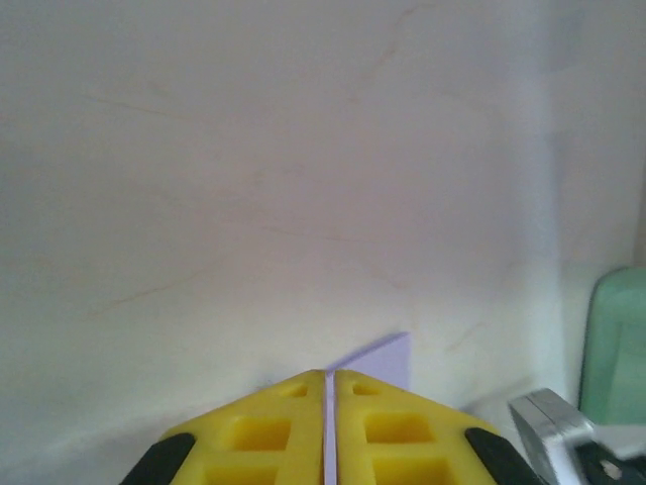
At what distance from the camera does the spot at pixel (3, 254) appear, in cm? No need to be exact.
Maybe 8cm.
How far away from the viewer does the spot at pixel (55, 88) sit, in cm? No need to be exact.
I'd estimate 8cm.
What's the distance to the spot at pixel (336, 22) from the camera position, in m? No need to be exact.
That's 0.14m.
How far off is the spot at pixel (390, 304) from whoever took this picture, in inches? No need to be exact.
About 7in.
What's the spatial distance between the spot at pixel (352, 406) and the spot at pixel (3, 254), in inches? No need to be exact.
About 3in.
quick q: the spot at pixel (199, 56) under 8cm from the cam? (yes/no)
no
